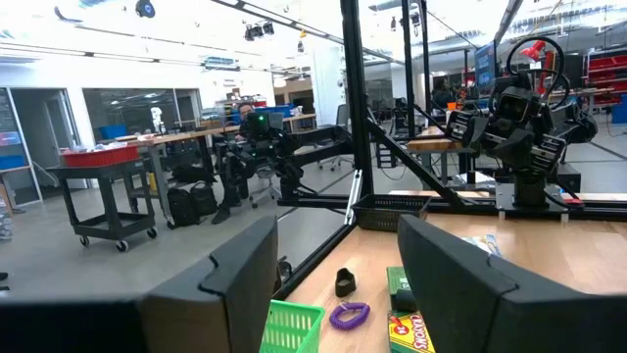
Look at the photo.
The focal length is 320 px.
Query: What's the camera depth reading for pixel (48, 184)?
Result: 461 centimetres
Query: Under 1000 centimetres from the camera, pixel (465, 39)? (Y/N)
Result: Y
Query: What's nearer the camera in this picture, pixel (282, 298) or pixel (145, 60)?
Result: Pixel (282, 298)
Query: how far pixel (449, 49) from pixel (481, 321)
Result: 503 centimetres
Query: Seen from the camera, which is farther off, pixel (42, 21) or pixel (481, 321)?
Result: Pixel (42, 21)
Query: At what distance from the camera does pixel (449, 49) appear?
Result: 439 centimetres
